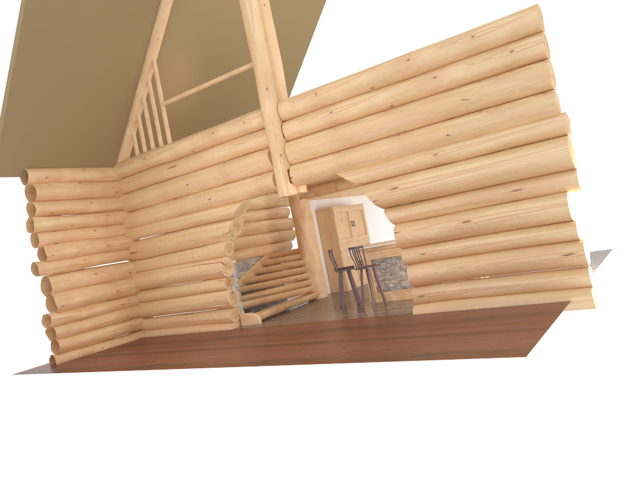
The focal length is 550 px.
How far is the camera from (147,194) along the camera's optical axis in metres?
13.4

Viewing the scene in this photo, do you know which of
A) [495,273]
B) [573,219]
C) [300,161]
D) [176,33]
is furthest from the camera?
[176,33]

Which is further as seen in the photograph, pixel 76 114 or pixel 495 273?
pixel 76 114

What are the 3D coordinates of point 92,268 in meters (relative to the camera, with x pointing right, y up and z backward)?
(-5.45, -0.73, -13.28)

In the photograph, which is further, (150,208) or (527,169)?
(150,208)

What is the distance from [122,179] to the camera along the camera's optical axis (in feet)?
46.0

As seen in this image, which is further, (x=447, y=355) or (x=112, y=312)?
(x=112, y=312)

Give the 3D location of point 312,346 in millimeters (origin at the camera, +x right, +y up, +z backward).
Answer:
(-92, -1698, -8631)

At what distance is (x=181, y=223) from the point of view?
12.9 metres

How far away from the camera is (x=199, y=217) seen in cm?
1255

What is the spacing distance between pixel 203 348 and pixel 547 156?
693cm

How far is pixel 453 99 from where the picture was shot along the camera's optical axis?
9.03 metres

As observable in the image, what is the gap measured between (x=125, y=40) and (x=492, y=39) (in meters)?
8.13

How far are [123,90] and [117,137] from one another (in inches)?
47.7

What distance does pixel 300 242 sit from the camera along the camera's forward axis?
49.5 feet

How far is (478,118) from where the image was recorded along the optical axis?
8861mm

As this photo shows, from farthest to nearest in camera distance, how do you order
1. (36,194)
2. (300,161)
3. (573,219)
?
(36,194) → (300,161) → (573,219)

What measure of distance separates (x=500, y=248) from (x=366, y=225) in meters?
8.11

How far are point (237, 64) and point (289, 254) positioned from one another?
555 cm

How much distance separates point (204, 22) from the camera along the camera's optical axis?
13861 mm

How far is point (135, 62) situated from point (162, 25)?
1075 mm

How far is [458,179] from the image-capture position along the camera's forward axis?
29.8 ft

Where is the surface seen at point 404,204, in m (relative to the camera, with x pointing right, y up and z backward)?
(1.57, 0.62, -9.95)
